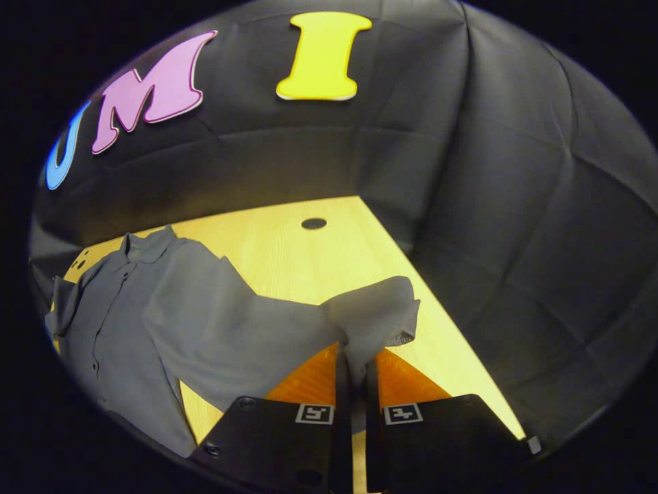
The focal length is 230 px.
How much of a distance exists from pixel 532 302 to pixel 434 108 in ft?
1.824

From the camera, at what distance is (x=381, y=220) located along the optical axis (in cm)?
59.9

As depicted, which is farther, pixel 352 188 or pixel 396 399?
pixel 352 188

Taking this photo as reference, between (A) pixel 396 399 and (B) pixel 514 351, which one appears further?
(B) pixel 514 351

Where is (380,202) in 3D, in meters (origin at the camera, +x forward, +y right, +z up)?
(0.567, 0.135, 0.137)

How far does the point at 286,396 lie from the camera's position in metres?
0.075

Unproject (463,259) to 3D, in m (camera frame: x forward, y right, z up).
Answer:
(0.450, 0.317, -0.033)

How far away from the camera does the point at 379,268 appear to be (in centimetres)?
32.0

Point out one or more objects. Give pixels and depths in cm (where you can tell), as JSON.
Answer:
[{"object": "table", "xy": [336, 254], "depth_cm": 35.7}, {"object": "shirt", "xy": [117, 323]}, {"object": "cuff", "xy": [384, 315]}]

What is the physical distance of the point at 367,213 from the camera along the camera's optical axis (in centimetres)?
48.8

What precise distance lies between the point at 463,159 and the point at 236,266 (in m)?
0.517

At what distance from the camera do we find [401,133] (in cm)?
43.4

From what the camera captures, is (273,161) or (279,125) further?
(273,161)

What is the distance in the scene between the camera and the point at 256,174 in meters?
0.475

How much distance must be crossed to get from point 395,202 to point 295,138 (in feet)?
1.021

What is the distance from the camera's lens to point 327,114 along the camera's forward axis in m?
0.387

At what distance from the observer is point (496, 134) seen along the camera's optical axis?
293 millimetres

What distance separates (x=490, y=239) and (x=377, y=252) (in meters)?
0.267
